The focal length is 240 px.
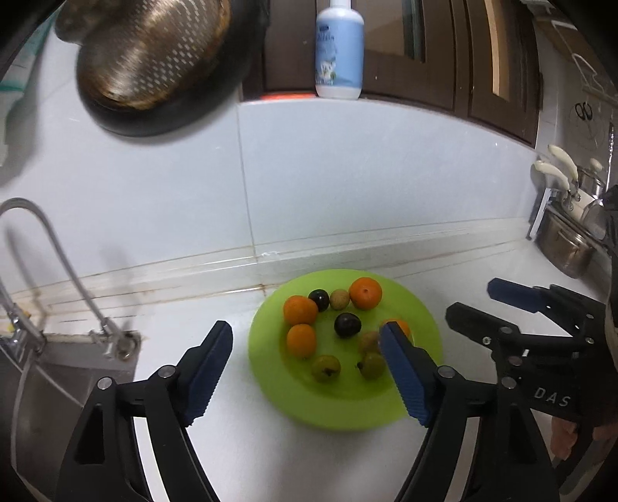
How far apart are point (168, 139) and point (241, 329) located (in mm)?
243

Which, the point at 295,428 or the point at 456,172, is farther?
the point at 456,172

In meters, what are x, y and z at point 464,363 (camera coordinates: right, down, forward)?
(0.191, 0.122, 0.219)

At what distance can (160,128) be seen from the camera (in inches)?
7.22

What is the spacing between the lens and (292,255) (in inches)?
12.87

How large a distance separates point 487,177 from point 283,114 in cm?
38.1

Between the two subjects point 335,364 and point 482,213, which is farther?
point 482,213

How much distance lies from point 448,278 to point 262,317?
30.0 centimetres

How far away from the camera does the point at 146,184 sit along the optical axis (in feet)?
0.741

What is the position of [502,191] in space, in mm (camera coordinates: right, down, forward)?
(414, -149, 356)

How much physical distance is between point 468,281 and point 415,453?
0.964 ft

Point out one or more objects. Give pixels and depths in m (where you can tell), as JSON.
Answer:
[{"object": "tap", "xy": [68, 266]}, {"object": "green plate", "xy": [340, 409], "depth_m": 0.186}]

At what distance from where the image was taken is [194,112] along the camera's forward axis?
18.3cm

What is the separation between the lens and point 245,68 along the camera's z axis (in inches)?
6.79

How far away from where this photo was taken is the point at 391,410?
0.580ft

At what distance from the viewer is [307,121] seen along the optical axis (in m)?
0.232

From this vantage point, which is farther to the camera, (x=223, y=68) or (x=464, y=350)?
(x=464, y=350)

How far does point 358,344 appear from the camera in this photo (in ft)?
0.822
